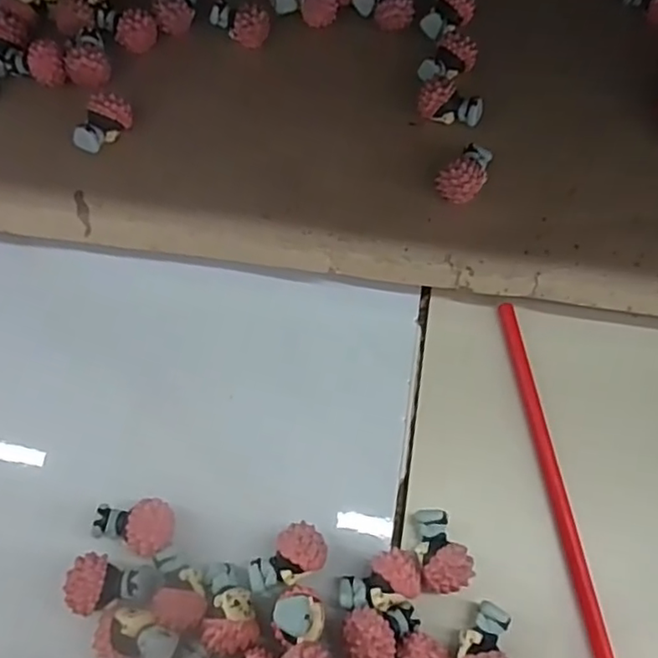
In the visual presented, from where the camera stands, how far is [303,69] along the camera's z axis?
1.008 feet

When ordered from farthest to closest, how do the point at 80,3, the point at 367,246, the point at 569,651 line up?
the point at 80,3, the point at 367,246, the point at 569,651

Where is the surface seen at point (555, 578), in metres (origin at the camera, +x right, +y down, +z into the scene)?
(0.086, 0.094, 0.231)

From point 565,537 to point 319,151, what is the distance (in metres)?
0.20

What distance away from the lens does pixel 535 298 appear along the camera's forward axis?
26.2cm

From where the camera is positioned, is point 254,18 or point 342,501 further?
point 254,18

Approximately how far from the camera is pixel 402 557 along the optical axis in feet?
0.71

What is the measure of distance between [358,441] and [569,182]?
152mm

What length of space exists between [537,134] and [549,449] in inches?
5.80

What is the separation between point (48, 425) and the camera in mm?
248

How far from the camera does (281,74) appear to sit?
0.30 m

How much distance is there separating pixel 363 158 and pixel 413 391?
0.11 m

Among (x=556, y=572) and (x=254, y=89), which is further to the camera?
(x=254, y=89)

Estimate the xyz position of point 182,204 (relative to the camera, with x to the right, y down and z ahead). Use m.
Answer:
(-0.065, -0.056, 0.274)

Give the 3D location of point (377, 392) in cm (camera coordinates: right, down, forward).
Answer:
(2.1, 2.7, 26.2)

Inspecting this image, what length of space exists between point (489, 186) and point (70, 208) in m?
0.19

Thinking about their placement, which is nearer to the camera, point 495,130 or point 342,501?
point 342,501

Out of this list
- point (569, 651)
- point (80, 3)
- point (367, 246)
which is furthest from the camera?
point (80, 3)

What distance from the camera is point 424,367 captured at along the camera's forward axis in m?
0.26

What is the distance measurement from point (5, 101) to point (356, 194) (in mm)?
172

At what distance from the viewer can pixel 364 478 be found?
0.816ft

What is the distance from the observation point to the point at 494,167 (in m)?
0.28

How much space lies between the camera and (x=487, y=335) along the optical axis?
0.27 metres
